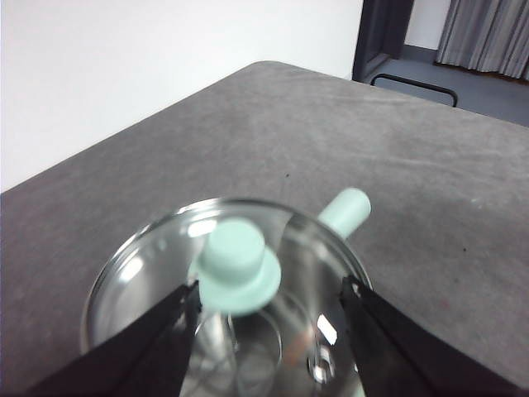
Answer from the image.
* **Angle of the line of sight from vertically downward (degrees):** 49 degrees
